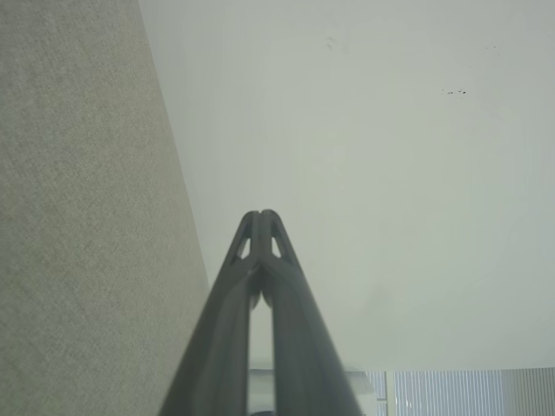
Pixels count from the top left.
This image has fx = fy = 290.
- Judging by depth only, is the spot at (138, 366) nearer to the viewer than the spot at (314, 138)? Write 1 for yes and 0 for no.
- 1
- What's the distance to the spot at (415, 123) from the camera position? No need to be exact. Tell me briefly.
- It's about 60 cm away.
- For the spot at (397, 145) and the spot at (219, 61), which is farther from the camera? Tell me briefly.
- That would be the spot at (397, 145).
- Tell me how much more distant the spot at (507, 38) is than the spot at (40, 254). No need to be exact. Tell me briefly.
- It's 33 cm farther away.
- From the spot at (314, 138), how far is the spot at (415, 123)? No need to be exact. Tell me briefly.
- About 21 cm.
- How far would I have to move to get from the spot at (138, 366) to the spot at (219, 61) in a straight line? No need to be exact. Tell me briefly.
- Estimated: 50 cm.
